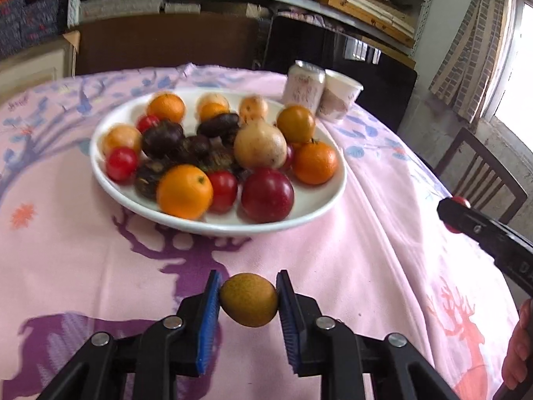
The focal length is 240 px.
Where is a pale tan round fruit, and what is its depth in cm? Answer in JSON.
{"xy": [261, 145], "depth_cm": 17.2}
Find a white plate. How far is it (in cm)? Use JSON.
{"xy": [211, 226], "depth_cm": 14.2}
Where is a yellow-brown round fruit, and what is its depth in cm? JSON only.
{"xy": [248, 297], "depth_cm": 10.0}
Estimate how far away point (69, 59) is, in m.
0.64
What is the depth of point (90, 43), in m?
0.67
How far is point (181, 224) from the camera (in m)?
0.14
